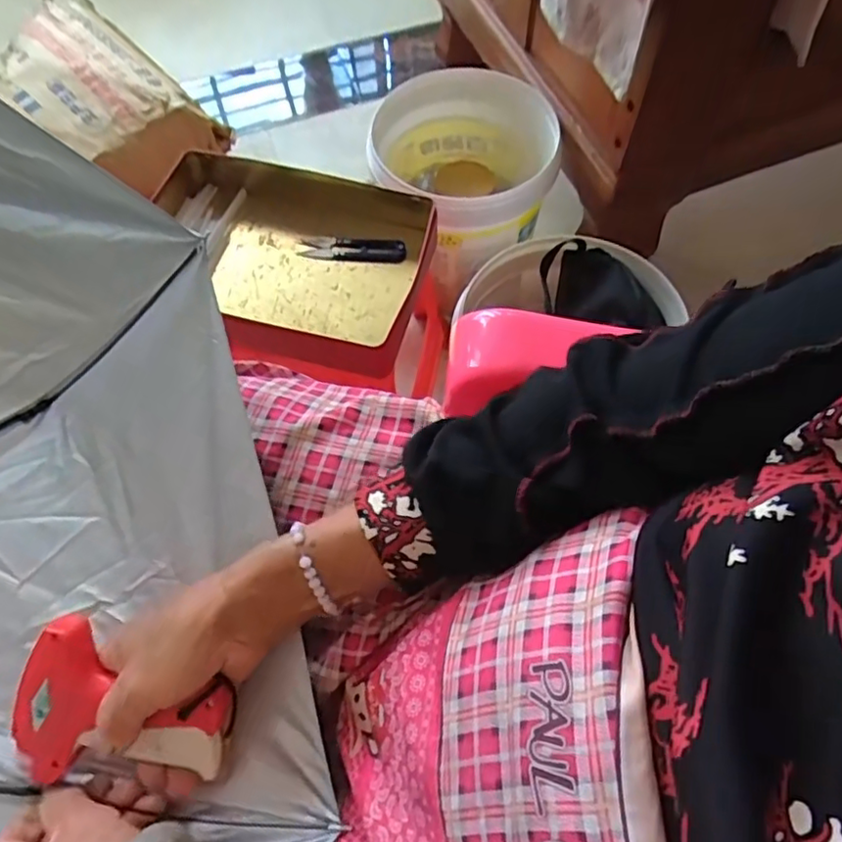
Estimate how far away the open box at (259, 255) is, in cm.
68.2
